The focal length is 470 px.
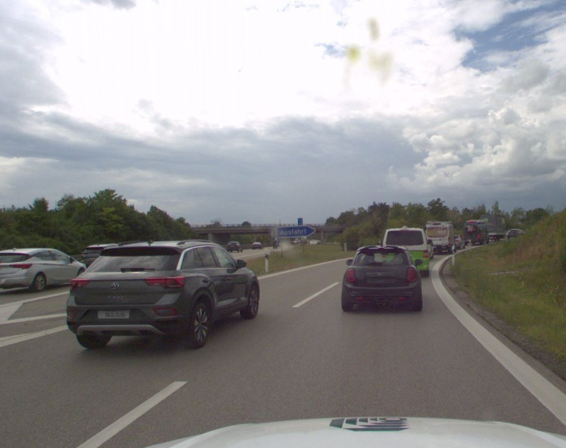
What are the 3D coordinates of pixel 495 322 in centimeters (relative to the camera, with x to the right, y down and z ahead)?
(397, 180, 819)

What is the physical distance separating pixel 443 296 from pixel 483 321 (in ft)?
12.3

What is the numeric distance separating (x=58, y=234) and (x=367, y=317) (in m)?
71.6

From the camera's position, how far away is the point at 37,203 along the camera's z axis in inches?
2946

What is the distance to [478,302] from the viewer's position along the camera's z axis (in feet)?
35.6

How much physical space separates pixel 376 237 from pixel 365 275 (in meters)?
65.7

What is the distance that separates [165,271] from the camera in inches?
254

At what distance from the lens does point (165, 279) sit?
6309 mm

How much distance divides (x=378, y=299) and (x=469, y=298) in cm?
372

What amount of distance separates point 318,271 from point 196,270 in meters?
15.4

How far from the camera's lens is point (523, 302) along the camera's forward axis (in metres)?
9.49

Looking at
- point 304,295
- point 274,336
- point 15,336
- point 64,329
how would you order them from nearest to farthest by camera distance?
point 64,329
point 274,336
point 15,336
point 304,295

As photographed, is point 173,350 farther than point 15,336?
No

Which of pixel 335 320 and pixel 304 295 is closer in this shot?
pixel 335 320

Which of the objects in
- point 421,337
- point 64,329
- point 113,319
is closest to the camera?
point 113,319

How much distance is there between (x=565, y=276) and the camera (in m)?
14.5

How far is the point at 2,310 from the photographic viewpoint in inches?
488

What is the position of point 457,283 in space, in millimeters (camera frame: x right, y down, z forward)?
(6106, 2024, 15508)

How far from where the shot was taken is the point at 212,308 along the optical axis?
761cm

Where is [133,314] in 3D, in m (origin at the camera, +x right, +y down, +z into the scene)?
(-1.66, 1.05, 5.88)

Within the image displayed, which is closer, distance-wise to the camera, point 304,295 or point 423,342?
point 423,342

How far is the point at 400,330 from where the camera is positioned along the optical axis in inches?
301

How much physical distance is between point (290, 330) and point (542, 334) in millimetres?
4112
